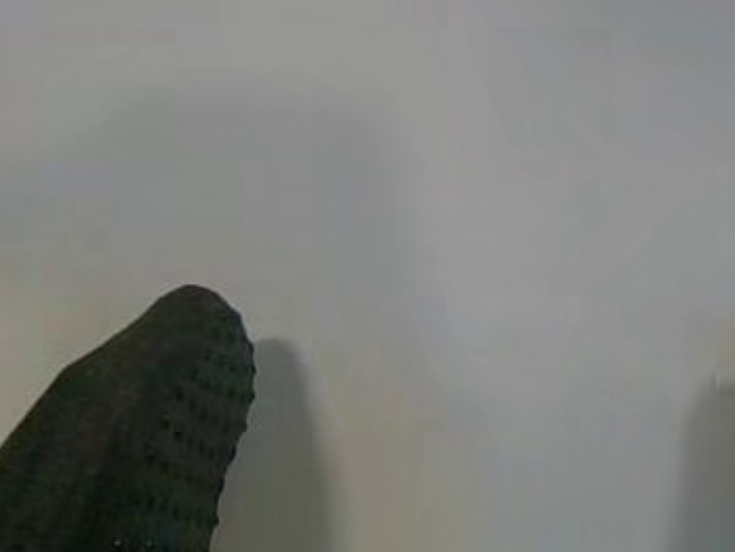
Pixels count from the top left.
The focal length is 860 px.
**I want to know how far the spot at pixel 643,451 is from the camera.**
10.1 centimeters

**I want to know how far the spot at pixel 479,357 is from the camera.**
11.2 centimeters

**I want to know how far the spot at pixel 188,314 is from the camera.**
8.7 centimeters

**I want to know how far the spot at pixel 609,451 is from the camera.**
10.2 centimeters

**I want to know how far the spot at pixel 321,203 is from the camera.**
13.2 centimeters

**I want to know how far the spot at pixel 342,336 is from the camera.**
11.5 centimeters

